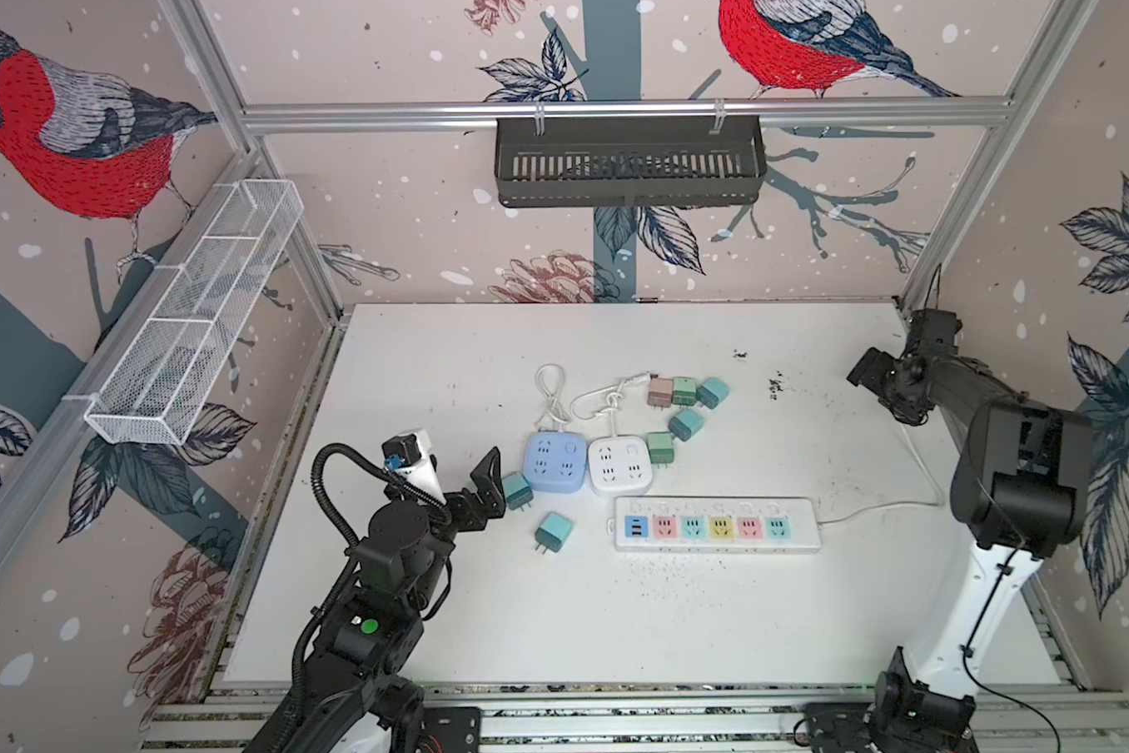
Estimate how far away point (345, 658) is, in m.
0.560
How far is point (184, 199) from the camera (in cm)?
85.7
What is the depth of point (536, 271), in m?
1.219
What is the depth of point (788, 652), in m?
0.821
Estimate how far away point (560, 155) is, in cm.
95.9
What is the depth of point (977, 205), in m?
1.054
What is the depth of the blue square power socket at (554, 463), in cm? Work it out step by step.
Edges: (554, 430), (554, 496)
True size ~ 10.7 cm
Size in pixels = 496 - 430 = 66 px
Focal length ~ 610 px
Depth = focal length * true size / size in pixels = 610 * 10.7 / 66 = 98.9 cm
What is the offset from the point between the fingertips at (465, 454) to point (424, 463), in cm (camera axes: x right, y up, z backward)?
-2.3, 0.7, 10.9
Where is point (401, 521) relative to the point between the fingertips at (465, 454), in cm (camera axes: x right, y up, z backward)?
-2.2, -3.5, 19.7
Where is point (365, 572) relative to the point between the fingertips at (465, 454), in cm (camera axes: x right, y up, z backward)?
-5.3, -8.1, 20.7
